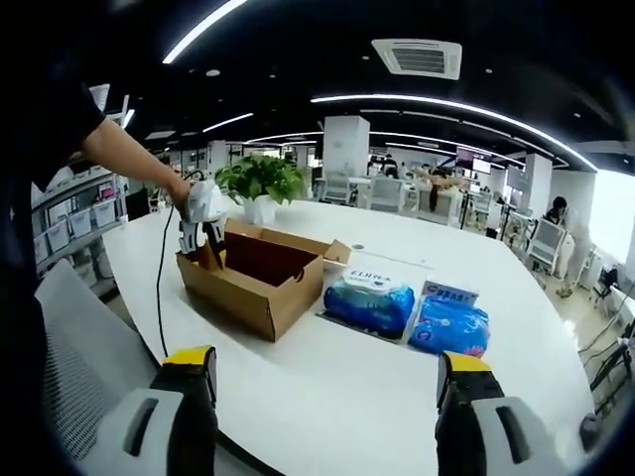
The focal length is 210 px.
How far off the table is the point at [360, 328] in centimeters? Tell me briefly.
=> It's 0.0 cm up.
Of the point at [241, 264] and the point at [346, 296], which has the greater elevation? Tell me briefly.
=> It's the point at [346, 296].
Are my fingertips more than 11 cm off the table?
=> yes
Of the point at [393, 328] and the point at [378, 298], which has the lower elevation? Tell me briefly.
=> The point at [393, 328] is lower.
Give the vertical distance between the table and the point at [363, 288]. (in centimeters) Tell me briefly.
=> It's 6.6 cm up.
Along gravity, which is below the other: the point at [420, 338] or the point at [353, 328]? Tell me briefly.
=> It's the point at [353, 328].
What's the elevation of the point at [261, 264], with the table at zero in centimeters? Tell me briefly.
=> It's 3.7 cm up.
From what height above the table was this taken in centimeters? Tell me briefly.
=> The camera is at 24.9 cm.
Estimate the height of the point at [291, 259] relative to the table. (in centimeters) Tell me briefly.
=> It's 6.7 cm up.
